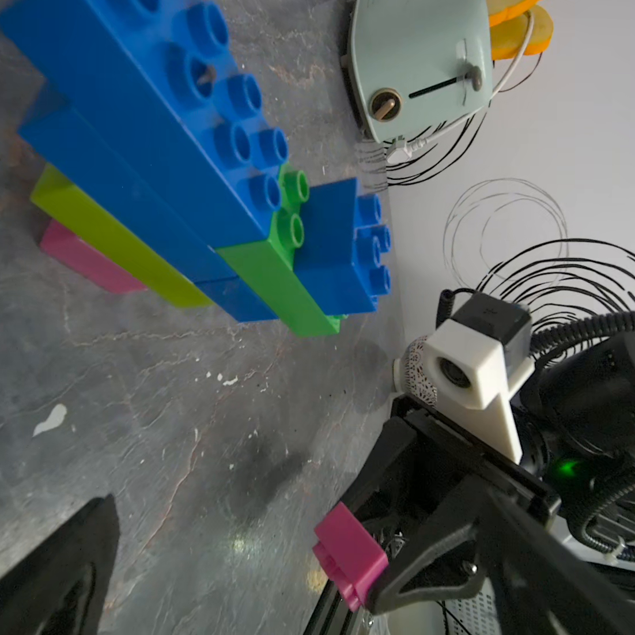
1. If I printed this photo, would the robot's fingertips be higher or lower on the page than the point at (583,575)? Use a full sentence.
The robot's fingertips are higher in the photo.
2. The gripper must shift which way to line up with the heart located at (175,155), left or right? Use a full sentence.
To center on the heart located at (175,155), the arm must translate left.
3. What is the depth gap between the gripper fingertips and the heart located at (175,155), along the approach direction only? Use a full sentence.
For the fingertips to be even with the heart located at (175,155), the arm must advance 2.5 cm.
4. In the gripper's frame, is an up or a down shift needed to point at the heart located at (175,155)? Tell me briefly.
The gripper should go up.
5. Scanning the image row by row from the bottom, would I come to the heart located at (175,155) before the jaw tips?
No.
